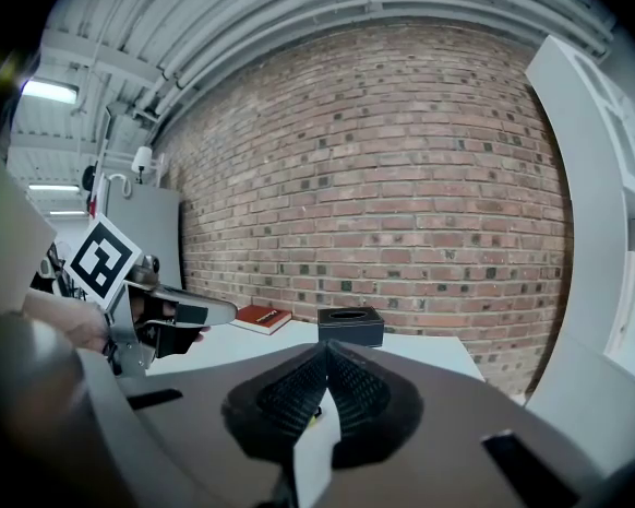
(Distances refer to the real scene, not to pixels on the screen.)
**how far between the spot at pixel <337, 250> and the spot at pixel <459, 316>
Use a full sentence.**
Measured in 3D, the distance from the spot at pixel <337, 250> to the spot at pixel <459, 316> is 51.9 cm.

**From the camera, how far is the spot at pixel <220, 243>? Use a full sentence.**
The camera is separated from the spot at pixel <220, 243> by 85.6 cm.

**Need depth of the spot at pixel <439, 333> from the camera. Use a full sentence.**
In this image, the depth of the spot at pixel <439, 333> is roughly 47.7 cm.

**Which is closer to the camera if you compare the spot at pixel <337, 250> and the spot at pixel <412, 225>? Use a full sentence.**
Measured from the camera, the closer of the spot at pixel <337, 250> and the spot at pixel <412, 225> is the spot at pixel <412, 225>.

**Need to know the nearer one: the spot at pixel <373, 338> or the spot at pixel <315, 236>. Use a full sentence.**
Comparing how far the spot at pixel <373, 338> and the spot at pixel <315, 236> are from the camera, the nearer is the spot at pixel <373, 338>.

**Depth of the spot at pixel <459, 316> from the viewer? Use a full sentence.**
From where the picture was taken, the spot at pixel <459, 316> is about 44.8 cm away.

